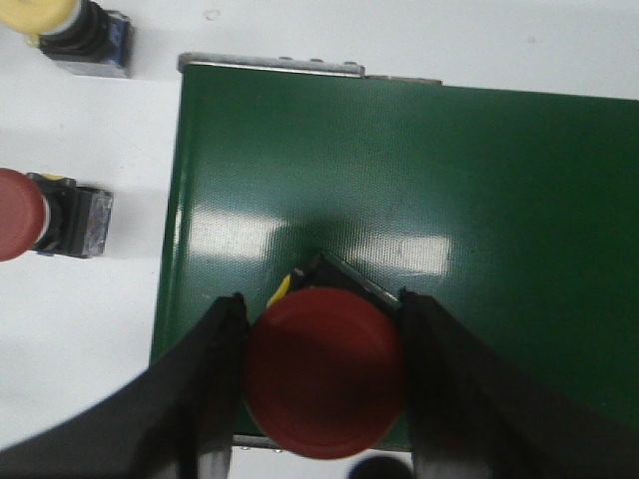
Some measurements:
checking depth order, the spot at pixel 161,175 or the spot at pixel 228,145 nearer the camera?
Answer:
The spot at pixel 228,145
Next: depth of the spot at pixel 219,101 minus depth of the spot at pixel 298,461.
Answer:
-6.0 cm
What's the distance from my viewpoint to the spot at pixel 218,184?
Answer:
20.8 cm
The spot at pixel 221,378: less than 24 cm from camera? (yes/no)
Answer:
Yes
